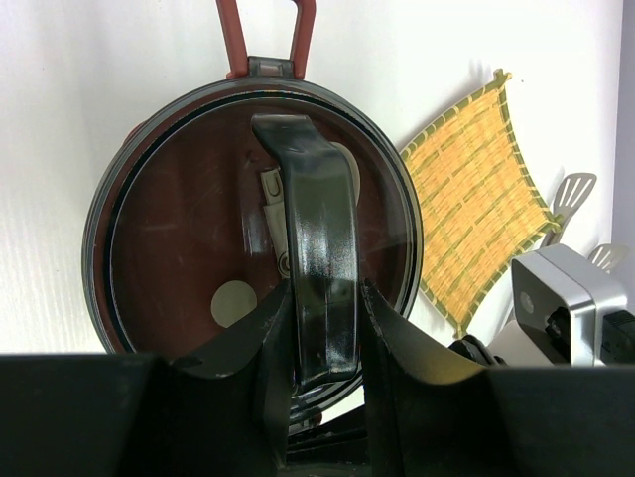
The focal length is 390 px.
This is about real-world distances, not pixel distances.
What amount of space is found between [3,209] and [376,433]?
0.938 feet

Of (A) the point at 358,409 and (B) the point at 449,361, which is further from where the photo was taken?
(A) the point at 358,409

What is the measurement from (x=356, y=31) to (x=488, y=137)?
19.6 cm

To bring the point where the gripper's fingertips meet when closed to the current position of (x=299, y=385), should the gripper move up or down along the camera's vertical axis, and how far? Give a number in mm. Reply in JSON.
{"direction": "down", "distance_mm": 28}

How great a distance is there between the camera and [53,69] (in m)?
0.257

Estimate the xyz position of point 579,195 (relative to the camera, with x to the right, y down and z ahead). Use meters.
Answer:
(0.343, -0.058, 0.511)

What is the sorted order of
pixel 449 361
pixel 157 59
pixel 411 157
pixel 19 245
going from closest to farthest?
pixel 449 361, pixel 19 245, pixel 157 59, pixel 411 157

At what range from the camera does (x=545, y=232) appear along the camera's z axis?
49.2 centimetres

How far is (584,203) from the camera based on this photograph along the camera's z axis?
1.839 feet

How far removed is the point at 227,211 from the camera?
15.8 cm

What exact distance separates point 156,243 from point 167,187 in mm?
22

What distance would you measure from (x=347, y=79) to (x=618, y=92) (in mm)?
476

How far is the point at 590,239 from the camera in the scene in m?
0.579

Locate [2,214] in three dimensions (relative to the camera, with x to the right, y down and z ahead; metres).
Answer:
(-0.212, -0.016, 0.253)

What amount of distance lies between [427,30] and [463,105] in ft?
0.282

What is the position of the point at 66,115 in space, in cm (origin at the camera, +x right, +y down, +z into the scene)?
(-17.6, -8.5, 26.3)

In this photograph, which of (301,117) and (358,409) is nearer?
(301,117)

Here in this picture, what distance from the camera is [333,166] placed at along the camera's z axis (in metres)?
0.124

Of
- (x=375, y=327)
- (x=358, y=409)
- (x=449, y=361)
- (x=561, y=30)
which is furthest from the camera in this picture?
(x=561, y=30)

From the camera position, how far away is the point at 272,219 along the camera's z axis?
0.158 meters

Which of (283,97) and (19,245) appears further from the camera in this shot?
(19,245)

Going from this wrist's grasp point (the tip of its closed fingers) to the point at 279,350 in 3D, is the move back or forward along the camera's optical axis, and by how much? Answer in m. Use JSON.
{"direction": "back", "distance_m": 0.053}

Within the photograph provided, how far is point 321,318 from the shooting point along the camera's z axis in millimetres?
122

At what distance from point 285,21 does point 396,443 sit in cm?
34.4

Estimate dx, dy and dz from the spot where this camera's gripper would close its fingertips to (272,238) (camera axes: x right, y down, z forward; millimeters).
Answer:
(-22, -19, 12)

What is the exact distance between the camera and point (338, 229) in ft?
0.404

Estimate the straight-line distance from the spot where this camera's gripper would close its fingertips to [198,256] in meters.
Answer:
0.052
